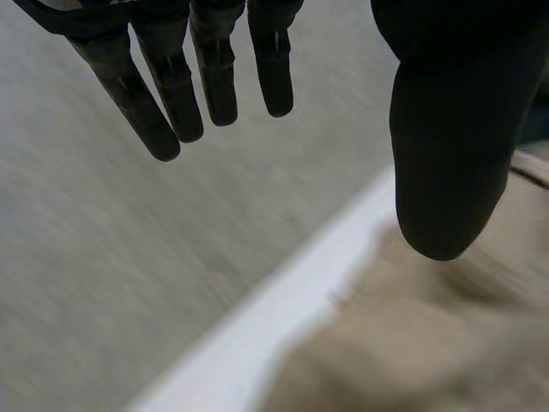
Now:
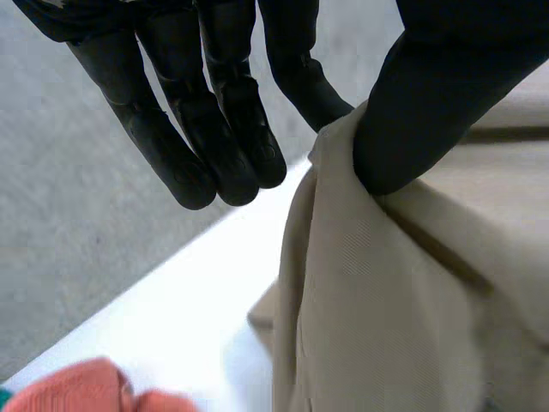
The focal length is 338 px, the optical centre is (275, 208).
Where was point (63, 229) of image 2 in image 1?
[74, 350]
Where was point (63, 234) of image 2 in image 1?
[74, 355]
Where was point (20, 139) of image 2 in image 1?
[38, 266]
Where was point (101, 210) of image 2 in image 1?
[112, 326]
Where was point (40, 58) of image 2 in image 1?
[60, 192]
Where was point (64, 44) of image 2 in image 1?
[81, 176]
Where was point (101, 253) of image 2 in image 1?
[112, 371]
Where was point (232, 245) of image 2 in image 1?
[242, 354]
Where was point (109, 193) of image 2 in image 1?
[120, 308]
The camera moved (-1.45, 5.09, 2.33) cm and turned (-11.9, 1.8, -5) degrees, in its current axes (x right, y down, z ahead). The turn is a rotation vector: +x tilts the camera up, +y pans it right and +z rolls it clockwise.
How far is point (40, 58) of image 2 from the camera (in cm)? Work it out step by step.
In image 1: (60, 192)
Lens distortion: small
Without the rotation = (60, 192) rotated by (11.9, -1.8, 5) degrees = (42, 98)
Disparity in y = 98 - 58 = 40 px
Pixels from centre = 98 - 208 = -110 px
Depth = (focal length · move down - pixels from centre · move ahead) / disparity = (338 · 5.09 - (-110) · 2.33) / 40 = (1720.42 - (-256.3)) / 40 = 1976.72 / 40 = 49.4 cm
